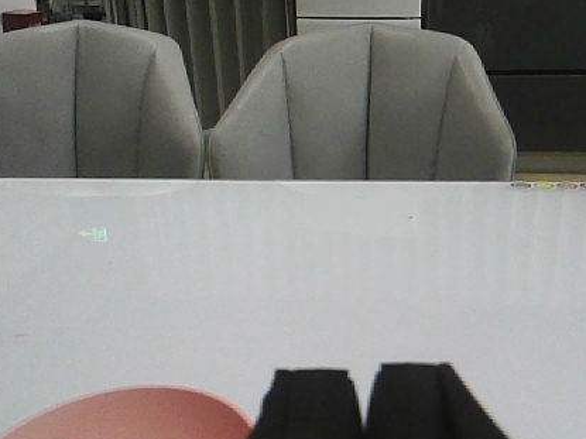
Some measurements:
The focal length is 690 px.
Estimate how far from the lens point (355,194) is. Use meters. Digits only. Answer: 0.84
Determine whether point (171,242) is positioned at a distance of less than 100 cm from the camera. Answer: yes
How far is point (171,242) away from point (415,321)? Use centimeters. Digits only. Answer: 29
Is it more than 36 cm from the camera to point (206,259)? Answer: yes
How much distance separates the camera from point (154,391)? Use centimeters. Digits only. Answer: 38
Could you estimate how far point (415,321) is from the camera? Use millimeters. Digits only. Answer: 545
